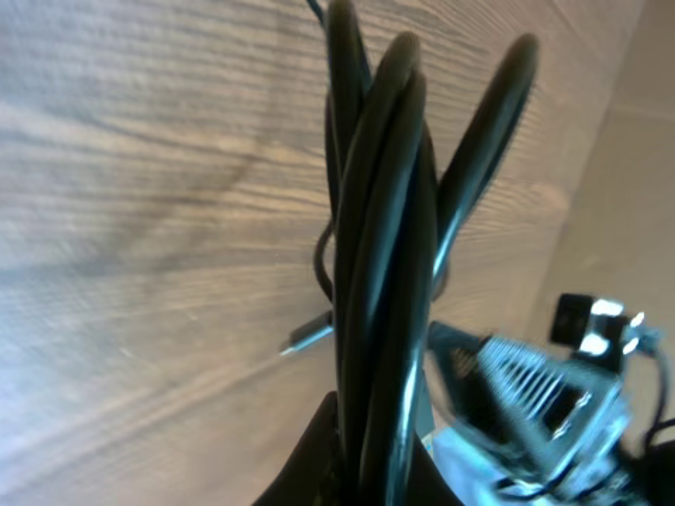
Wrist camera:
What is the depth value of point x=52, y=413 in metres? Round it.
0.25 m

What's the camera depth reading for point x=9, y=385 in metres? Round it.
0.23 m

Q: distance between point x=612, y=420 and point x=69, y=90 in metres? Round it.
0.33 m

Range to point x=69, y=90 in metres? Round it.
0.20 m

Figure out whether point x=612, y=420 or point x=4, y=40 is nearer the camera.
point x=4, y=40

